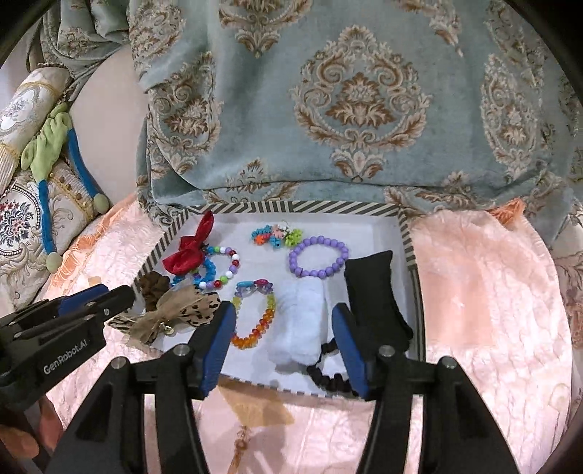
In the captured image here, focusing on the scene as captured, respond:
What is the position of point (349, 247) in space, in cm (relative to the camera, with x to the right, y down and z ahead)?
(8.3, -0.2, 26.7)

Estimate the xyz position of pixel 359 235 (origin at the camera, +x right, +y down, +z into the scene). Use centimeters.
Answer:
(10.0, -1.7, 27.6)

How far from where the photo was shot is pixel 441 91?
0.652ft

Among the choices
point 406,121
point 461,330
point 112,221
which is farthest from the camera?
point 112,221

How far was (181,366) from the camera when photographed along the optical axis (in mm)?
66

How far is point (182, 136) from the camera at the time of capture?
358 mm

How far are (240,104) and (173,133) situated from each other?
144 millimetres

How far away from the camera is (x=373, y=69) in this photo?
230 millimetres

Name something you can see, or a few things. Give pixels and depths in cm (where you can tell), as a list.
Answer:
- black pouch (372, 292): 18.5 cm
- rainbow bracelet (268, 314)
- black coil tie (328, 379)
- white fluffy scrunchie (299, 328): 17.0 cm
- bell (169, 330): 22.1 cm

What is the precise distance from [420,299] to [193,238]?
0.29 metres

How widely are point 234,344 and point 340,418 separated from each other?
0.405 feet

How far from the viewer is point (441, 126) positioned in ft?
0.75

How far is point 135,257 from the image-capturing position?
34.5 centimetres

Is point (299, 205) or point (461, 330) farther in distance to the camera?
point (299, 205)

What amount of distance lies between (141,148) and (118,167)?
0.25 m

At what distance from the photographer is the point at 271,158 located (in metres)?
0.34

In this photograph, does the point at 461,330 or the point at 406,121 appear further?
the point at 406,121

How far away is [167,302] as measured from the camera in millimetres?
219
